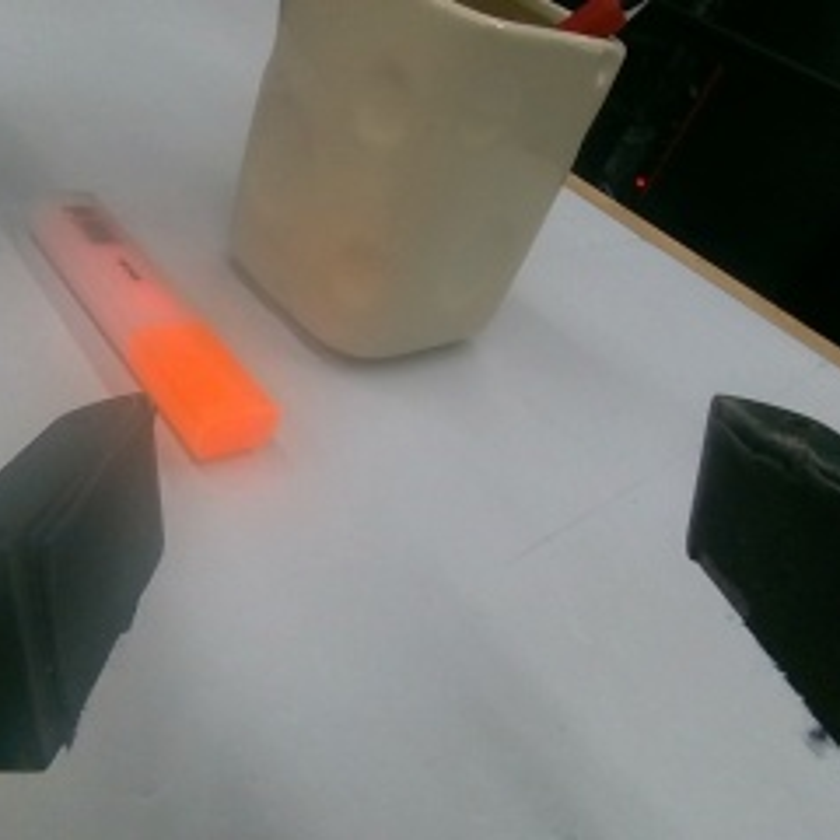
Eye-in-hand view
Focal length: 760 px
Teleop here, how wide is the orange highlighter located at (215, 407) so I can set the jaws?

2.2 cm

